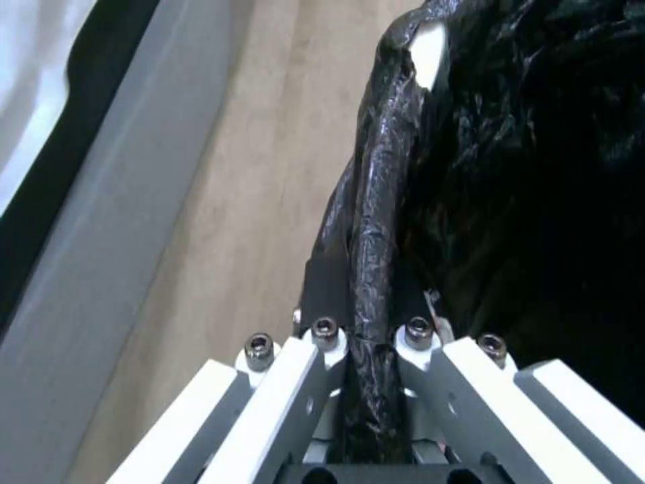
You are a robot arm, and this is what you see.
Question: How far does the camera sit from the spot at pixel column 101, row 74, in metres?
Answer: Estimated at 0.394 metres.

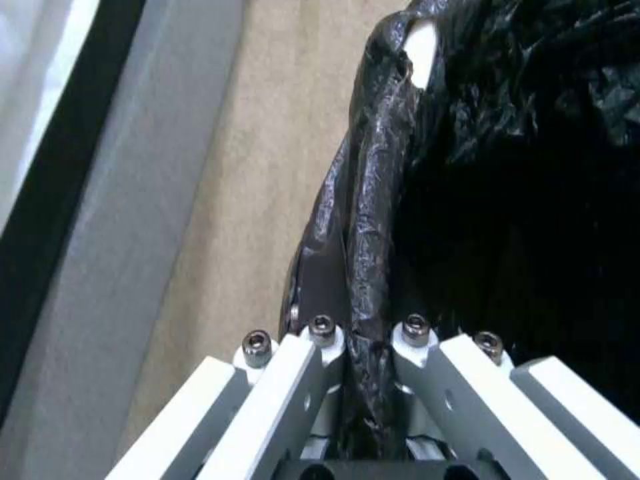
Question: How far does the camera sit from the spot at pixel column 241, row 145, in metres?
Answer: Estimated at 0.572 metres.

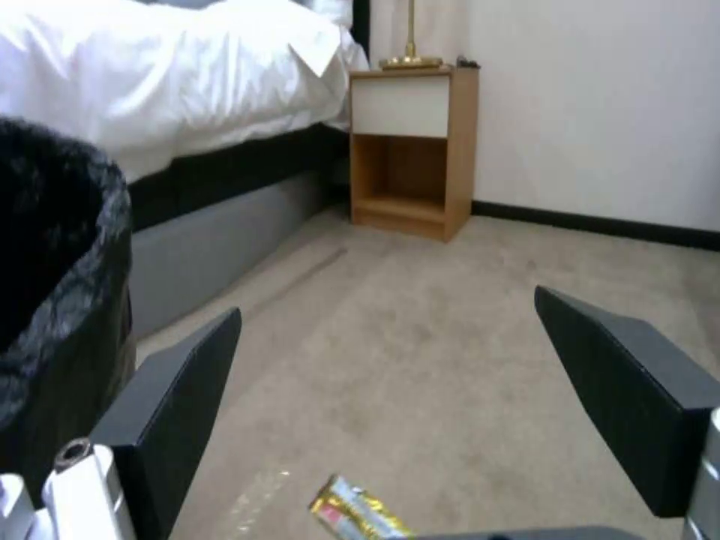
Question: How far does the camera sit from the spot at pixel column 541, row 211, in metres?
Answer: Estimated at 1.413 metres.

